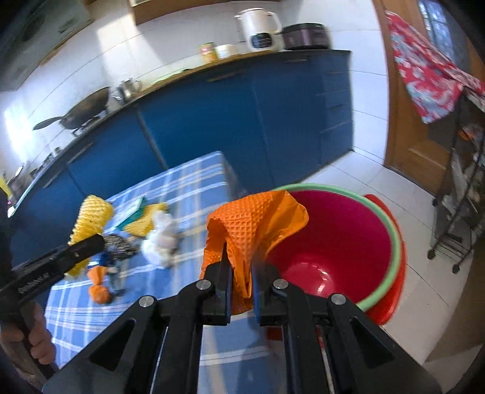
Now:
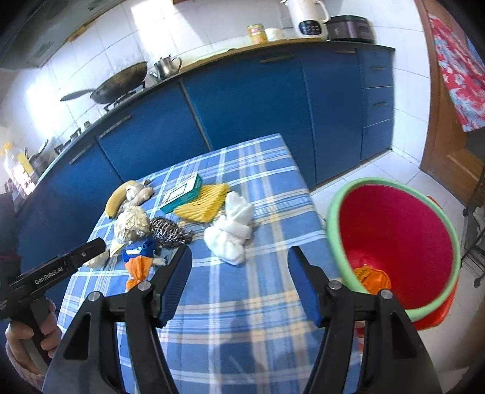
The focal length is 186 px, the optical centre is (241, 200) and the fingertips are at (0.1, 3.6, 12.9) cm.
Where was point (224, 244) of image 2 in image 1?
[154, 253]
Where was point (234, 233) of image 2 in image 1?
[159, 244]
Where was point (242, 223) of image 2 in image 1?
[167, 236]
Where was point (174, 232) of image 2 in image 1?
[124, 245]
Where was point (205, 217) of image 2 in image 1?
[145, 232]
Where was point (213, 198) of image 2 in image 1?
[153, 215]
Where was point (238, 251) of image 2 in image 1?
[164, 258]
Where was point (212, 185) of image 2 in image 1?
[153, 205]
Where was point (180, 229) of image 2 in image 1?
[128, 243]
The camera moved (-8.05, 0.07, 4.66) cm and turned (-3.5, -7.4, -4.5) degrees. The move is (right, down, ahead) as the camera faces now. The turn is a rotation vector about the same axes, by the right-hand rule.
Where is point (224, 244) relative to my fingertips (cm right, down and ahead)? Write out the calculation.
Match in image 1: (154, 253)
Lens distortion: too large to triangulate
Depth ≈ 21.5 cm
Right of the camera = (x − centre x) × depth ÷ focal length = (224 − 241) × 21.5 ÷ 186 = -2.0 cm
Down from the camera = (y − centre y) × depth ÷ focal length = (244 − 200) × 21.5 ÷ 186 = 5.1 cm
From the fingertips = (right, down, depth) − fingertips = (-2.0, 5.1, 21.5) − (0.1, 3.6, 12.9) = (-2.1, 1.5, 8.6) cm
Would closing now pinch that exact spot? no
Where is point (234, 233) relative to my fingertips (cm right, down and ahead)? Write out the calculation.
Match in image 1: (159, 244)
Lens distortion: too large to triangulate
Depth ≈ 22.0 cm
Right of the camera = (x − centre x) × depth ÷ focal length = (234 − 241) × 22.0 ÷ 186 = -0.8 cm
Down from the camera = (y − centre y) × depth ÷ focal length = (233 − 200) × 22.0 ÷ 186 = 3.9 cm
From the fingertips = (right, down, depth) − fingertips = (-0.8, 3.9, 22.0) − (0.1, 3.6, 12.9) = (-0.9, 0.3, 9.1) cm
Would closing now pinch that exact spot? no
